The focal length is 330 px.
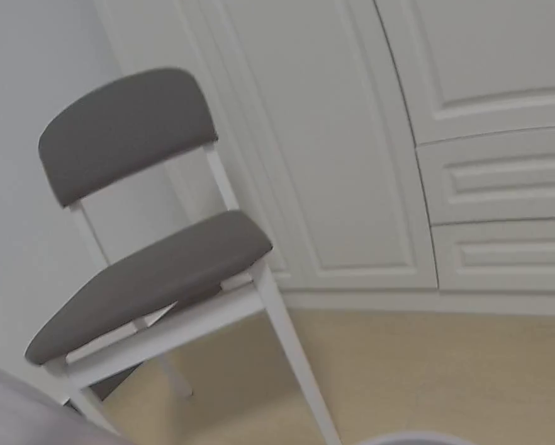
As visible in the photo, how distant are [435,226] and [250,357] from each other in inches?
25.02

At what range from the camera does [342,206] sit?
836 mm

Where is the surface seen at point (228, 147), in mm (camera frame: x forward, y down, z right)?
(953, -215, -140)

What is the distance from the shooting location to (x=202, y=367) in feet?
3.117

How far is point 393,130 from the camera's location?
0.694m

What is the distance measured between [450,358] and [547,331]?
25.1 cm

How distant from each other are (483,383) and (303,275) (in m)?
0.600

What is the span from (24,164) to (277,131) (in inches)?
32.90

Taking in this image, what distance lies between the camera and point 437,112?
63.0 cm

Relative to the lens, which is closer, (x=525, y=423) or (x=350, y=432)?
(x=525, y=423)

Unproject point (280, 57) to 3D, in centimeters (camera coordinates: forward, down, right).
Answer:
(76.2, -39.0, 0.5)

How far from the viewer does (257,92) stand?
2.727 ft

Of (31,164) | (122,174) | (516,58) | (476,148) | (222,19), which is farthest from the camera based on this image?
(31,164)

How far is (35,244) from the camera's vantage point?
3.067 ft

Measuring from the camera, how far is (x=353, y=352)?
0.778 metres

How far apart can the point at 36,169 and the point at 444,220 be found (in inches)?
48.17

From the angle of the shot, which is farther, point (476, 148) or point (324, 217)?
point (324, 217)

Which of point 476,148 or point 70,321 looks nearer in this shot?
point 70,321

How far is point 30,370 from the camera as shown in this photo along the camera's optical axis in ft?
2.663

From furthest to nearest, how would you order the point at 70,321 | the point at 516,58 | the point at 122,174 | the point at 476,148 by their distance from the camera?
the point at 122,174
the point at 476,148
the point at 516,58
the point at 70,321

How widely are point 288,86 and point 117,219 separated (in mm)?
791

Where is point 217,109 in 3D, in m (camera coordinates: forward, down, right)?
(0.918, -0.315, -0.165)

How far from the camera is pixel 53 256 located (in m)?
0.971
